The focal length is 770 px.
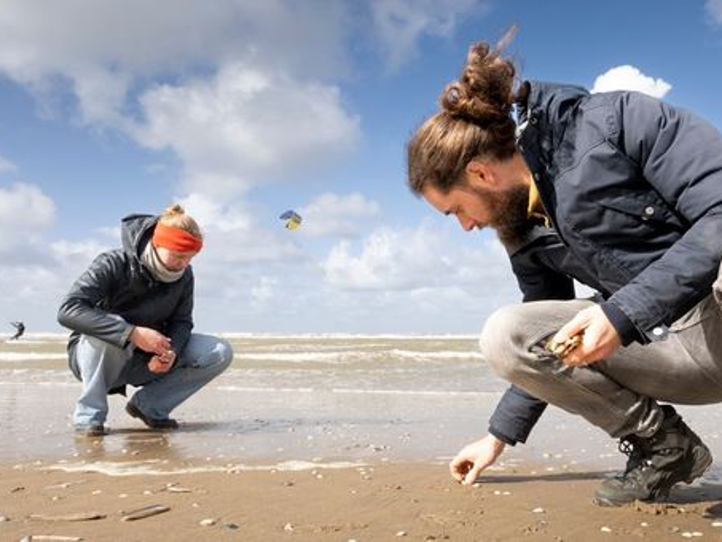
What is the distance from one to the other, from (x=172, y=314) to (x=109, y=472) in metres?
2.10

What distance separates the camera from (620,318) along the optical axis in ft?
6.16

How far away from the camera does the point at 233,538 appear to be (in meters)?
2.30

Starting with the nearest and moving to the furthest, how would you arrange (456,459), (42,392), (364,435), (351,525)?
1. (351,525)
2. (456,459)
3. (364,435)
4. (42,392)

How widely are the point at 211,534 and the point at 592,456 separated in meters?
2.09

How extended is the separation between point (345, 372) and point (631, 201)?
419 inches

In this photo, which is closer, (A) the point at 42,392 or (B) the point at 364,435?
(B) the point at 364,435

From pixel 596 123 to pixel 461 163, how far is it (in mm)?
436

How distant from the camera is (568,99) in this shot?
226cm

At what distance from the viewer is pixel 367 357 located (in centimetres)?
1712

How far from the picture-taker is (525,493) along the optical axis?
2.81m

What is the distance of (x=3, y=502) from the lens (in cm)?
283

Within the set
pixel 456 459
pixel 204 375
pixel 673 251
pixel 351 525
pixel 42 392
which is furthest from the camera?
pixel 42 392

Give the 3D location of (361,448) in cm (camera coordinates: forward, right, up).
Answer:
(414, 0, -95)

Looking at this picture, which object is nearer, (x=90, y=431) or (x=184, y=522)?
(x=184, y=522)

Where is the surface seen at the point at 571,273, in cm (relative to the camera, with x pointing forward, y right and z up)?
(284, 79, -1)

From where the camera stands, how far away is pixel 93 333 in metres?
4.86

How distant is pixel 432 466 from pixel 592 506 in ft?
3.27

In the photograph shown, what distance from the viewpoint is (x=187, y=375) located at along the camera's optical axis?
553 cm

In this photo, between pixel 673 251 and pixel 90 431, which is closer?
pixel 673 251

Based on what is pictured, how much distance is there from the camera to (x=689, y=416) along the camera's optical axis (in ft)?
17.4

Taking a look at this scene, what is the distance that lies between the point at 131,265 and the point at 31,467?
5.69 feet

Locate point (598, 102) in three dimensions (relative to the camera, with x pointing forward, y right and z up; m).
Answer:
(2.23, 0.70, 0.50)
